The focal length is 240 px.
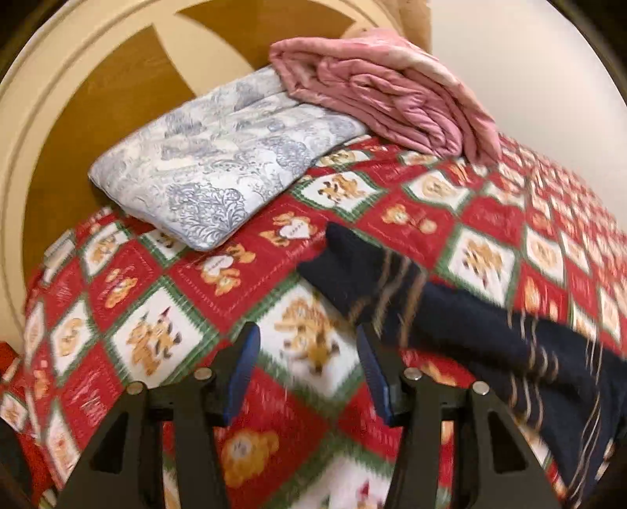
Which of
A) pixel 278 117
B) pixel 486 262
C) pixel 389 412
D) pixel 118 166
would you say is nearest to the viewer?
pixel 389 412

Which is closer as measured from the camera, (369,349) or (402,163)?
(369,349)

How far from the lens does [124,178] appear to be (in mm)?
221

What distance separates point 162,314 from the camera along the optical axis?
16.9 centimetres

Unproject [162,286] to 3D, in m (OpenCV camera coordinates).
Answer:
(-0.130, 0.017, 0.187)

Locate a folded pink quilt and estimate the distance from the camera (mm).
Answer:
(392, 90), 315 mm

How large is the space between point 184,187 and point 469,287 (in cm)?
28.1

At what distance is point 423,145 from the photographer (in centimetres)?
35.9

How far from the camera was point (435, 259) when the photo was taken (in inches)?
8.06

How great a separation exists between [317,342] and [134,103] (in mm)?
466

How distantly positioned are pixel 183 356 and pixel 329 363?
0.10 m

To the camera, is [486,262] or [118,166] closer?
[486,262]

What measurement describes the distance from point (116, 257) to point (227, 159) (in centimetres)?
17.3

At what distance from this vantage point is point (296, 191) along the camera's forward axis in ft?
0.90

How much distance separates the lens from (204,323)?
0.16 metres

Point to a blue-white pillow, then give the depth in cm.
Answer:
(220, 157), 23.7 cm

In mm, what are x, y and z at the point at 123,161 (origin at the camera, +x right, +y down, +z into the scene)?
(-249, -144, 232)

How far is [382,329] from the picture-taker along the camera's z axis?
5.60 inches

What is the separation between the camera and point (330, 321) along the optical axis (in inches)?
6.49
